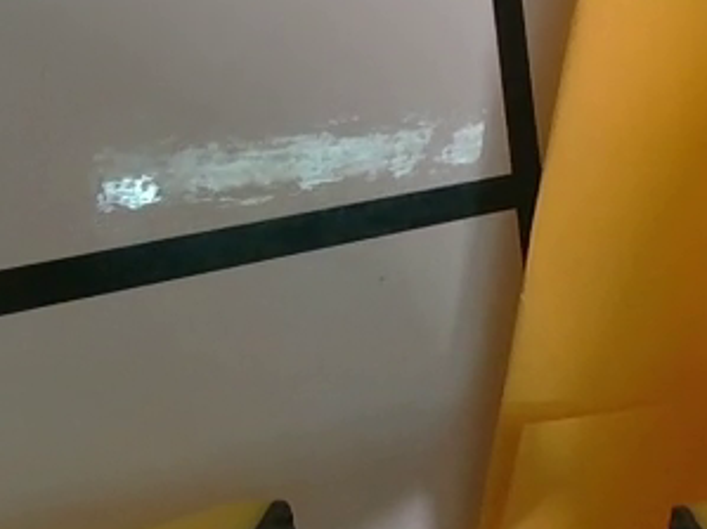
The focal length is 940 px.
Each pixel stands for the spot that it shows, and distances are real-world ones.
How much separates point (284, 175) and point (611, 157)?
1.58 inches

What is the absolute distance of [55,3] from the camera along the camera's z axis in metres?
0.09

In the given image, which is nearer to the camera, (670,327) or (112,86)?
(112,86)

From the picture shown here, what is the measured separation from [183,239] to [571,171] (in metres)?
0.04

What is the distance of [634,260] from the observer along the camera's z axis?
0.366ft

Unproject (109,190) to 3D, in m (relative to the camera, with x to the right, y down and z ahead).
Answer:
(-0.022, -0.007, 0.088)

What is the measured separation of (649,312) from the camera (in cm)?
11.3

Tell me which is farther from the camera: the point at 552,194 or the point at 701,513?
the point at 552,194

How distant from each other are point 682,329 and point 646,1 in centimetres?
4.1

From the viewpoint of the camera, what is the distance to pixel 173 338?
0.303 feet

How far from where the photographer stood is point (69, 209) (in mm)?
87

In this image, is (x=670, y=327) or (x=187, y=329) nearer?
(x=187, y=329)

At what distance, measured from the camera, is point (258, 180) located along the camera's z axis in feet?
0.31

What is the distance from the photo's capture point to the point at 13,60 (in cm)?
8.4

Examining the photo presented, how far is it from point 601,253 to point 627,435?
0.92 inches

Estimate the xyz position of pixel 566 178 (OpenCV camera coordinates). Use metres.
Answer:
(0.025, -0.010, 0.107)

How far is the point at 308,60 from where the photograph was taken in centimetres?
9.4

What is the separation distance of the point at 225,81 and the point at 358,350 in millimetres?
31

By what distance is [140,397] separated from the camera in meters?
0.09

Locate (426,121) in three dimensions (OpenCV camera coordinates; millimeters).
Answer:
(8, -15, 100)
